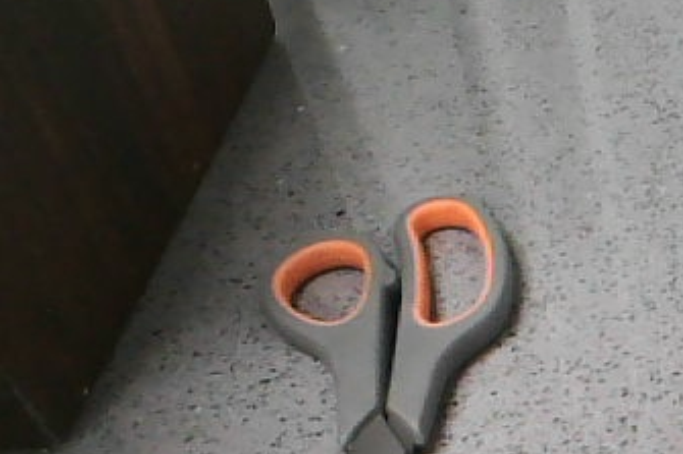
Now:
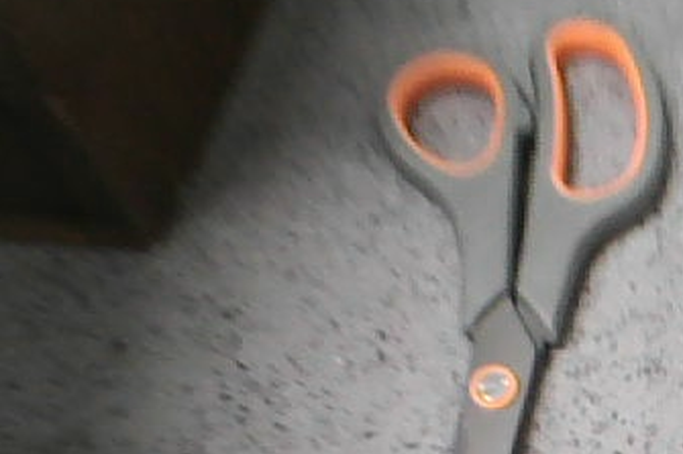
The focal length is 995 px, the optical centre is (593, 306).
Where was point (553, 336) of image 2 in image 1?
[422, 440]
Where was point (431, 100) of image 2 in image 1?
[312, 281]
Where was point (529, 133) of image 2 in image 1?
[395, 288]
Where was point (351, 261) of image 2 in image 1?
[244, 417]
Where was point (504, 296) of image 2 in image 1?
[376, 413]
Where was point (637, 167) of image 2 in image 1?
[487, 295]
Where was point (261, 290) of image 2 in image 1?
[163, 453]
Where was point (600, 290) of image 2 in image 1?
[466, 401]
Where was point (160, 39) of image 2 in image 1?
[68, 257]
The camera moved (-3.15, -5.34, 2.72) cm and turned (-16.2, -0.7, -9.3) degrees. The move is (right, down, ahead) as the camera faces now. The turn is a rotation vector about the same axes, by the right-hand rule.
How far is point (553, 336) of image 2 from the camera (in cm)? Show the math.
Same point in image 1: (422, 440)
Lens distortion: small
Without the rotation = (422, 440) rotated by (16.2, 0.7, 9.3) degrees = (437, 129)
Parallax in y = 129 - 336 = -207 px
Pixels from centre = 129 - 306 = -177 px
Depth = (focal length × move down - pixels from centre × move ahead) / parallax = (995 × (-5.34) - (-177) × 2.72) / (-207) = (-5313.3 - (-481.44)) / (-207) = -4831.86 / (-207) = 23.3 cm
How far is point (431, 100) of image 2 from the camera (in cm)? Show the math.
Same point in image 1: (312, 281)
Lens distortion: small
Without the rotation = (312, 281) rotated by (16.2, 0.7, 9.3) degrees = (342, -56)
Parallax in y = -56 - 100 = -156 px
Pixels from centre = -56 - 306 = -362 px
Depth = (focal length × move down - pixels from centre × move ahead) / parallax = (995 × (-5.34) - (-362) × 2.72) / (-156) = (-5313.3 - (-984.64)) / (-156) = -4328.66 / (-156) = 27.7 cm
